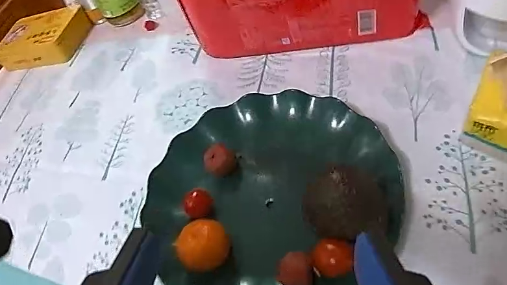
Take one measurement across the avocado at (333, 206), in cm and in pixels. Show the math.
Actual size ~ 6.4 cm
Edges: (305, 218), (379, 188)
Size in the image = sqrt((379 - 305)**2 + (218 - 188)**2) = 80 px
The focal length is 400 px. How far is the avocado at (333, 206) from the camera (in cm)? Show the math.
Depth = focal length * actual size / size in the image = 400 * 6.4 / 80 = 32.0 cm
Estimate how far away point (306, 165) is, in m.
0.379
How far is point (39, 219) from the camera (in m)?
0.417
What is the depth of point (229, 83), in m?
0.482
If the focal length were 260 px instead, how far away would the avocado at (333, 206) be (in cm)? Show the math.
Depth = focal length * actual size / size in the image = 260 * 6.4 / 80 = 20.8 cm
